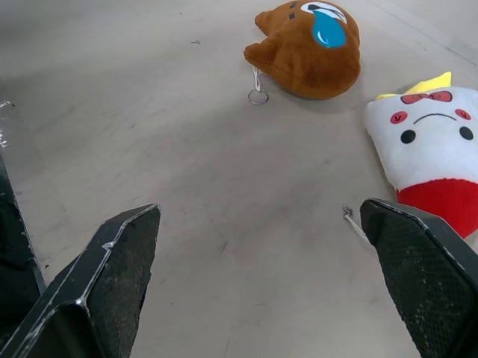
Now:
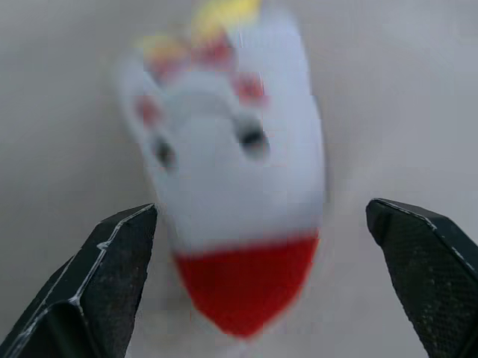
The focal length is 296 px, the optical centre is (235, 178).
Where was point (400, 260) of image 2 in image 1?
on the gripper
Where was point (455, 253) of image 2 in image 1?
on the gripper
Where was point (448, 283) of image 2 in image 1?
on the gripper
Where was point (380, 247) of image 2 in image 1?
on the gripper
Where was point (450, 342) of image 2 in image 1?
on the gripper
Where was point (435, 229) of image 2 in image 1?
on the gripper
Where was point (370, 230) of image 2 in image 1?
on the gripper
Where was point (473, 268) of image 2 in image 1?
on the gripper
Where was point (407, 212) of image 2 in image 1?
on the gripper
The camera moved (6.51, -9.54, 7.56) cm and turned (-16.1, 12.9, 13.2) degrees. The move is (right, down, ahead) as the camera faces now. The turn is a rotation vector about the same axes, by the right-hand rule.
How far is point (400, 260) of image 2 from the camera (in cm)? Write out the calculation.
Same point in image 1: it moves with the camera, so can't triangulate
Depth: about 8.3 cm
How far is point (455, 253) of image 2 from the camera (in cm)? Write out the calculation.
Same point in image 1: it moves with the camera, so can't triangulate
Depth: about 6.2 cm
